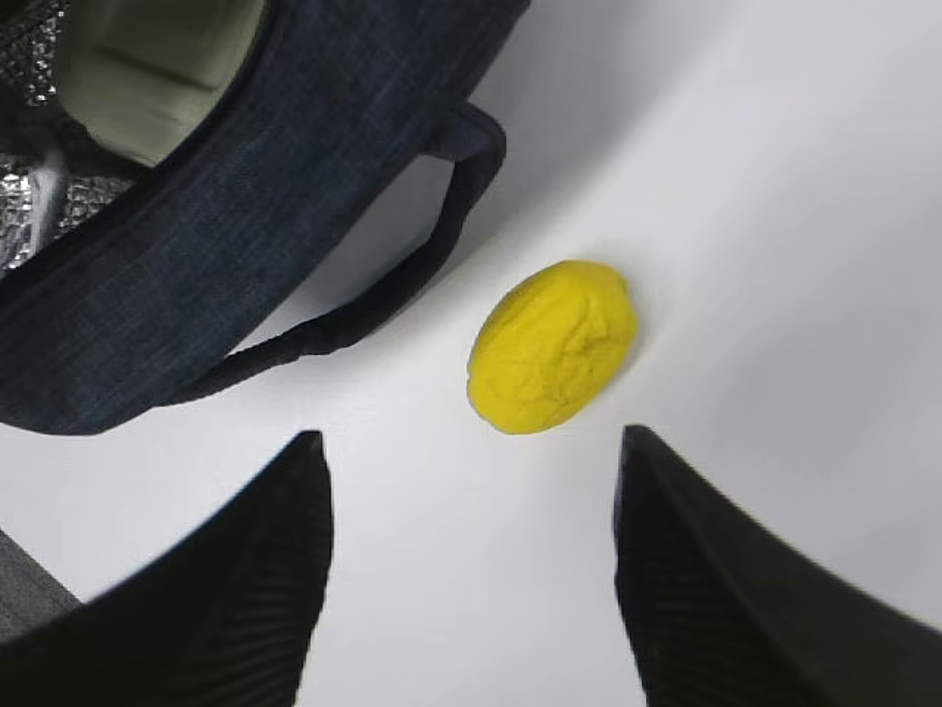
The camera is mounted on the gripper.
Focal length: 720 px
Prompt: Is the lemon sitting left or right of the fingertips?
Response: right

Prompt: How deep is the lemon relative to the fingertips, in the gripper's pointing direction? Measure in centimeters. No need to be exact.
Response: around 11 cm

